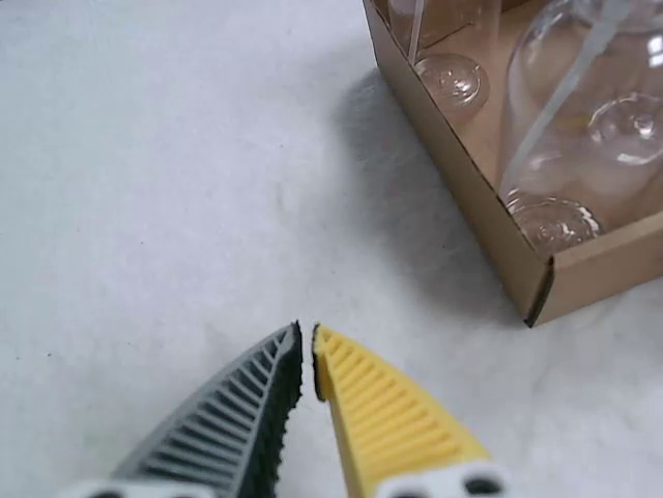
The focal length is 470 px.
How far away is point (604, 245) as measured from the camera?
4.96 inches

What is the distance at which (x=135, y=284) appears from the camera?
216 mm

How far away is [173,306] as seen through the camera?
0.207 m

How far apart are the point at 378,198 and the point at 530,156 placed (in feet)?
0.219

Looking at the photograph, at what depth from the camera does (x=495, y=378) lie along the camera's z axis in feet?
0.554

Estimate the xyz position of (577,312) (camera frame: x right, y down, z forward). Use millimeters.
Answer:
(90, 23, 173)

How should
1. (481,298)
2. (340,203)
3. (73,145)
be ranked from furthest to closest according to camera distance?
(73,145) > (340,203) > (481,298)

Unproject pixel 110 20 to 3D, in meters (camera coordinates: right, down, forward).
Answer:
(-0.149, -0.152, 0.311)

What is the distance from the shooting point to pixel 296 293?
199 millimetres

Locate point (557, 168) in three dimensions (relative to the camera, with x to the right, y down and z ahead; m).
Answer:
(0.093, -0.034, 0.195)

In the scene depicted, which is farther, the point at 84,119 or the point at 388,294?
the point at 84,119

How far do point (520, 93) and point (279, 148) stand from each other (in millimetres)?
115

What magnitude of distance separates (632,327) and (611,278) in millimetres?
29

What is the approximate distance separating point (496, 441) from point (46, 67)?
33.6 cm

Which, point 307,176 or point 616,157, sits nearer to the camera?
point 616,157

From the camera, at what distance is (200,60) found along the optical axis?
275mm

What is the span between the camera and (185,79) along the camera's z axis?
27.0 centimetres

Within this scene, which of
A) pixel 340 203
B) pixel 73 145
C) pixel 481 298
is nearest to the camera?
pixel 481 298

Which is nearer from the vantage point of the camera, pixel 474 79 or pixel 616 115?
pixel 616 115

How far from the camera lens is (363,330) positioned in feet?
0.610

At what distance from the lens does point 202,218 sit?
0.736 ft

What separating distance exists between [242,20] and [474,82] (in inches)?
5.77

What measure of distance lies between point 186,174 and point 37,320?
9.8cm
